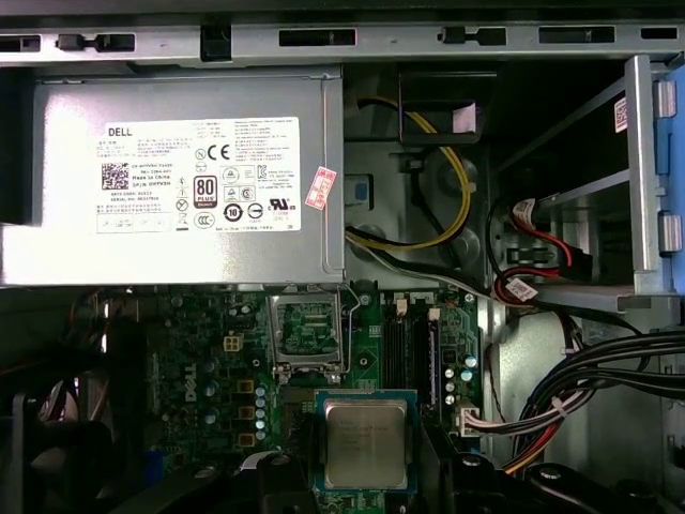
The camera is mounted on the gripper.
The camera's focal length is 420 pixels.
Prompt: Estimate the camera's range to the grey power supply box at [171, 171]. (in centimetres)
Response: 15.7 cm.

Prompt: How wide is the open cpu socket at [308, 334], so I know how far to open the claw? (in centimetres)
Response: I'd put it at 4.9 cm.

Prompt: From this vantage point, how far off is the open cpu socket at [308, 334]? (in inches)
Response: Around 11.6 in.

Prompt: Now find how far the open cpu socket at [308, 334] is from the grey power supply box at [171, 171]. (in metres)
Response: Roughly 0.167 m.

